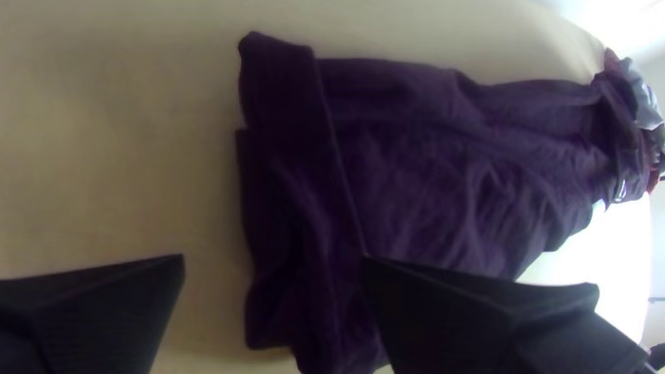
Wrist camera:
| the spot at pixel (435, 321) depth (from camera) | 7.2 cm. |
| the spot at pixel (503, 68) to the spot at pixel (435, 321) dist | 28.2 cm. |
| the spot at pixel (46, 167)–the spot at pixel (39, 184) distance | 1.1 cm. |
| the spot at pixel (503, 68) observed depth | 26.5 cm. |
